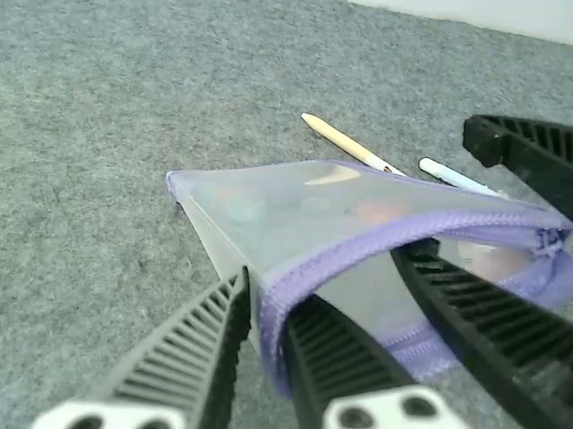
Of the spot at pixel x=244, y=71 and the spot at pixel x=192, y=289, the one nearer the lens is the spot at pixel x=192, y=289.
The distance between the camera and the spot at pixel x=195, y=97 comes out to 13.6 in.
Relative to the camera, the spot at pixel x=424, y=255 sits at a depth of 4.5 in.
In camera coordinates, the spot at pixel x=312, y=47 has a depth of 16.2 in.
The range from the camera to the spot at pixel x=437, y=298 is 4.0 in.
